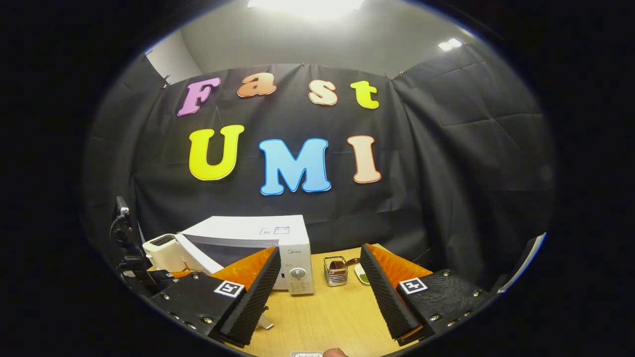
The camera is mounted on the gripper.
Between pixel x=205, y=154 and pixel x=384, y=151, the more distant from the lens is pixel x=384, y=151.
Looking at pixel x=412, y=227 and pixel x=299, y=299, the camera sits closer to pixel x=299, y=299.
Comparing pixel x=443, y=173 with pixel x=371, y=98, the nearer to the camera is pixel x=443, y=173.
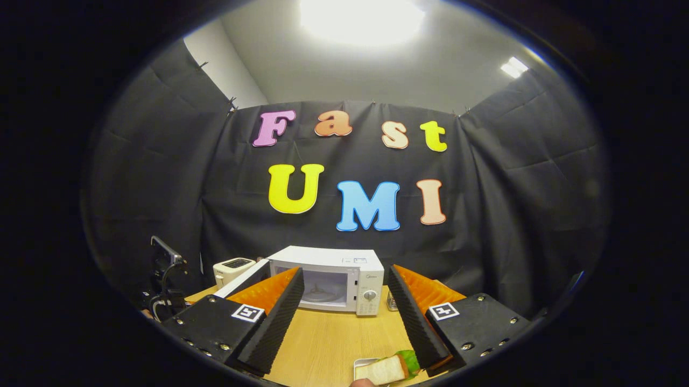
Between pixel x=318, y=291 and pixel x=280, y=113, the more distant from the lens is pixel x=280, y=113.
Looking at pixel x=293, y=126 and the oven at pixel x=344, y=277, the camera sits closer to the oven at pixel x=344, y=277.
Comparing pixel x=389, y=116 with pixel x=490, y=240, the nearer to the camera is pixel x=490, y=240.
